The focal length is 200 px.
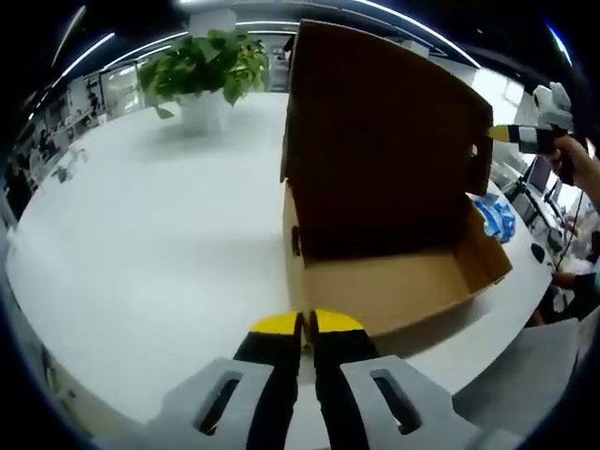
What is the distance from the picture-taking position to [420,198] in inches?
9.30

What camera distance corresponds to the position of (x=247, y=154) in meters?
0.394

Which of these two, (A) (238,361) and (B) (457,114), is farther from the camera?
(B) (457,114)

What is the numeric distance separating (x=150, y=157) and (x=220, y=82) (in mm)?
251

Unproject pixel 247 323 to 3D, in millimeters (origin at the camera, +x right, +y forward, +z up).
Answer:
(-62, 178, -103)

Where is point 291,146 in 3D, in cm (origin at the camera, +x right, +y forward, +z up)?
(-1.6, 18.2, 7.4)

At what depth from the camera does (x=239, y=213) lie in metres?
0.277

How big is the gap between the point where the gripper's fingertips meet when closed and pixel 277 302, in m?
0.088

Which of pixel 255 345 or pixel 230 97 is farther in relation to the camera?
pixel 230 97

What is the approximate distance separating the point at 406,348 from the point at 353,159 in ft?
0.725

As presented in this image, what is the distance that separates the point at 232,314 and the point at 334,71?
0.862ft

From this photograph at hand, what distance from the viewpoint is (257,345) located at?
0.237ft

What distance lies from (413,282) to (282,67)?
3.190m

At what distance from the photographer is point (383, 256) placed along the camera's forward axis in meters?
0.240

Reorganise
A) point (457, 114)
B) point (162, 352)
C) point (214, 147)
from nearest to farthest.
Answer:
point (162, 352) < point (457, 114) < point (214, 147)

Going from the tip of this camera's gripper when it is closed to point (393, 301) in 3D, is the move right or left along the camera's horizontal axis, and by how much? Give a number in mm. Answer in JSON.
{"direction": "right", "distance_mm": 100}

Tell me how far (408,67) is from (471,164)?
176 mm

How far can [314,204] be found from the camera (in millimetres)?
223

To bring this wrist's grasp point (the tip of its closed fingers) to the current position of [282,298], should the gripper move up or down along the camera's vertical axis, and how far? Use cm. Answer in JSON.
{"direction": "down", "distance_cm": 3.1}

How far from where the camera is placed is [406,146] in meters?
0.195

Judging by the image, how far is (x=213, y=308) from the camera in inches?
7.13

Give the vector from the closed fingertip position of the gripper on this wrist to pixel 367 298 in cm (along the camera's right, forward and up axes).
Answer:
(6.9, 7.4, -3.2)

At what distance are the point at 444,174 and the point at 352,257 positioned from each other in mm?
174

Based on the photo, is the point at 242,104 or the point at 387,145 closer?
the point at 387,145

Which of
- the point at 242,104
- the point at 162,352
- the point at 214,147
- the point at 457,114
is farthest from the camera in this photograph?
the point at 242,104

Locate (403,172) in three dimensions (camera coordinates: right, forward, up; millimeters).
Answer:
(115, 212, 61)

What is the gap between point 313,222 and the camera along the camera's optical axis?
0.237 metres
